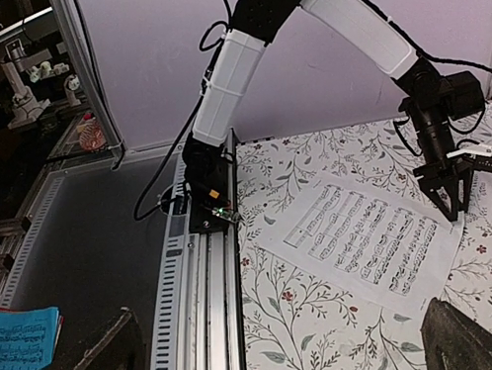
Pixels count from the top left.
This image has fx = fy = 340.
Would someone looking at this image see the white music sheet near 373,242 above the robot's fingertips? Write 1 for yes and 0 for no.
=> 1
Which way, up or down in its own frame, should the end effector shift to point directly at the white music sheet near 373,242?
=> down
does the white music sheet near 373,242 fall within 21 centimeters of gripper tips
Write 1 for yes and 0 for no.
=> 0
